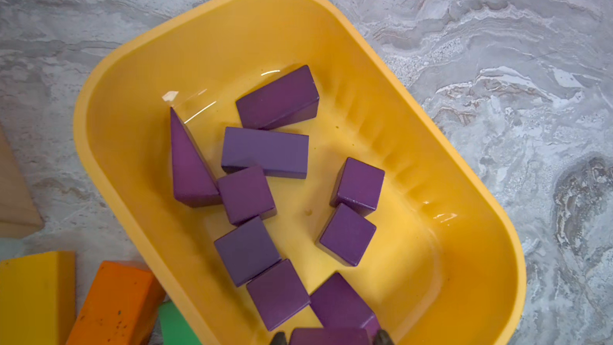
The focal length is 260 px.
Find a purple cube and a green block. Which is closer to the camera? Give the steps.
Purple cube: pixel (284, 104), depth ≈ 19.7 cm
Green block: pixel (180, 338), depth ≈ 15.8 cm
Comparison: 15.8 < 19.7
Closer: green block
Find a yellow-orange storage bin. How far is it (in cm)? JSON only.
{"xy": [439, 275], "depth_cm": 20.2}
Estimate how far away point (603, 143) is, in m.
0.27
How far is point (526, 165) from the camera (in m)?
0.25
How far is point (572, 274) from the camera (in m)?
0.23
